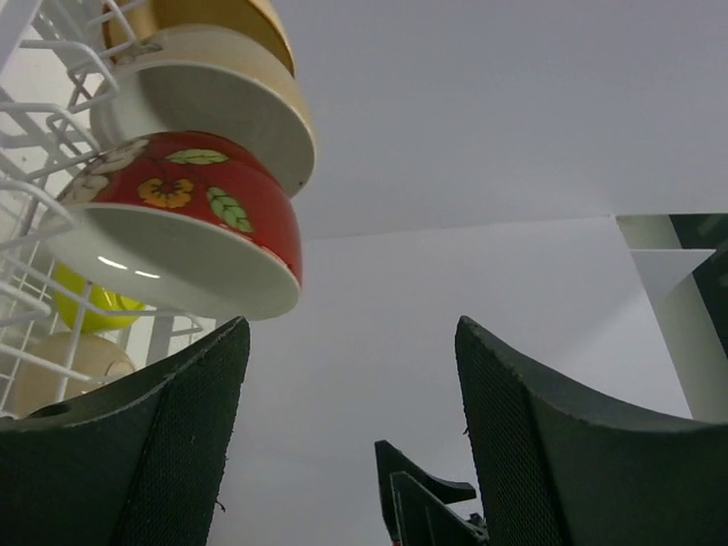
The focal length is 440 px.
> What's the distance to point (365, 353) from the camera position? Answer in a sentence.
It's roughly 94.2 centimeters from the lens.
> Between point (635, 73) and point (116, 481), how far is it? Tell me briefly.
Straight line: 82.5 centimeters.
> Is it more than 200 centimeters from the camera to point (271, 325)?
no
> I need the actual distance from point (342, 289) to point (98, 101), not the on-screen one. Tell me briefly.
Roughly 81.7 centimeters in a straight line.
> how far apart point (271, 325) and point (188, 397)
Tell me briefly.
About 90.4 centimeters, straight-line.
